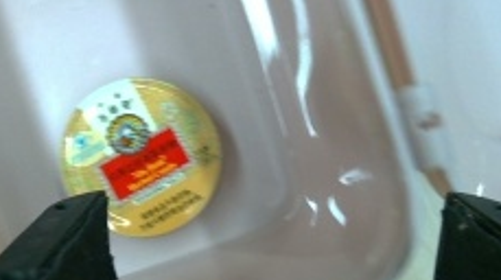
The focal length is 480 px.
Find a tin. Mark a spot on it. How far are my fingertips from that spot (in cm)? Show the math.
Where the fingertips would meet: at (268, 217), depth: about 11.2 cm
Tin: at (143, 158), depth: about 20.8 cm
Forward = object depth - fingertip depth = 20.8 - 11.2 = 9.6 cm
Right of the fingertips: about -4.7 cm
Down from the fingertips: about -2.0 cm
Straight-line distance = sqrt(forward^2 + right^2 + down^2) = sqrt(9.6^2 + (-4.7)^2 + (-2.0)^2) = 10.9 cm
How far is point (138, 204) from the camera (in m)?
0.21
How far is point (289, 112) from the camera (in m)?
0.23
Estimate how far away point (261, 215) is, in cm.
23.5
